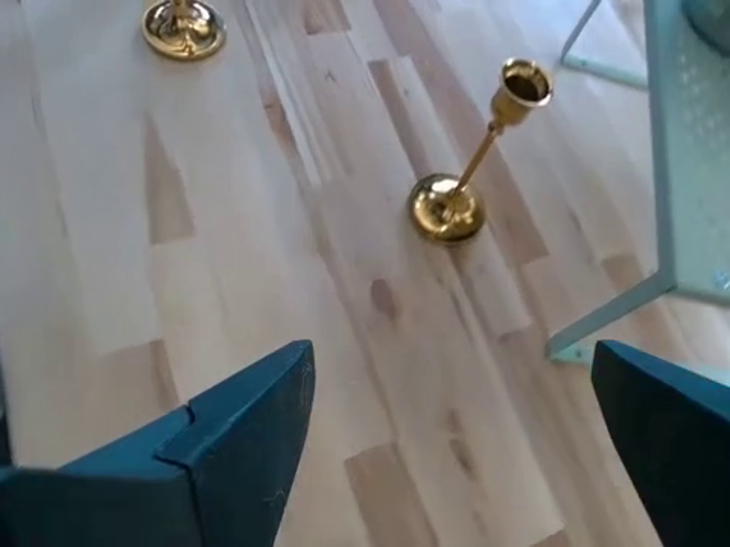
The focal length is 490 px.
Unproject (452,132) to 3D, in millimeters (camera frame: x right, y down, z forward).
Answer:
(81, -129, 447)

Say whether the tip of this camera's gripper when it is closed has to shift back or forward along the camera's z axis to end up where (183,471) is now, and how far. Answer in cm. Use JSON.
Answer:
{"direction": "back", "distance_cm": 4.8}

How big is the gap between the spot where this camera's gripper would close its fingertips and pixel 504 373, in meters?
0.28

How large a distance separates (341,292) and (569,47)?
354 millimetres

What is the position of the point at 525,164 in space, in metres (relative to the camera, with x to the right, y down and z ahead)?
(0.149, -0.101, 0.445)

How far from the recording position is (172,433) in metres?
0.07

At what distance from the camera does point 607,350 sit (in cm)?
9.7

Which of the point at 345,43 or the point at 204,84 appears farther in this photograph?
the point at 345,43

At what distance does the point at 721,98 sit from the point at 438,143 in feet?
0.72

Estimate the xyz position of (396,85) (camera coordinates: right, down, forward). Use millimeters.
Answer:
(30, -175, 458)

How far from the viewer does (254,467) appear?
3.03 inches

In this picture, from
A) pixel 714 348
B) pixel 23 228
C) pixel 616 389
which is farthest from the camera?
pixel 714 348

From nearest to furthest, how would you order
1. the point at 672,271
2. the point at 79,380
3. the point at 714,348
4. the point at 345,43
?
the point at 672,271
the point at 79,380
the point at 714,348
the point at 345,43

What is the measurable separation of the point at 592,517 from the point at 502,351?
0.14 meters

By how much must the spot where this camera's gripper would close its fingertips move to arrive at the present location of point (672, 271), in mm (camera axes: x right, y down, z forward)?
(143, -20, 140)

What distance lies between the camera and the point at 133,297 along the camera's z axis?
362mm

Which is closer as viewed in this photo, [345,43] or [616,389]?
[616,389]

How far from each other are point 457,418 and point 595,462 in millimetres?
113

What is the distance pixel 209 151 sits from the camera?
41.0 cm

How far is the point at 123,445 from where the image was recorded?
66 millimetres

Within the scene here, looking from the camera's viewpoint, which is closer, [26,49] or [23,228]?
[23,228]

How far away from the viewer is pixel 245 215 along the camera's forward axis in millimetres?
394

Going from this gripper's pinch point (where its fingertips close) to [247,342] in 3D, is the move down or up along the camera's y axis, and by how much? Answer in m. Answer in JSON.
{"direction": "down", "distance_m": 0.030}

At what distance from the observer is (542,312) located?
1.294ft

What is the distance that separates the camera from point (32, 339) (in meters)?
0.34

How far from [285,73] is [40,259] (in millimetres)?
242

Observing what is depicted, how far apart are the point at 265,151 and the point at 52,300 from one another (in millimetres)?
186
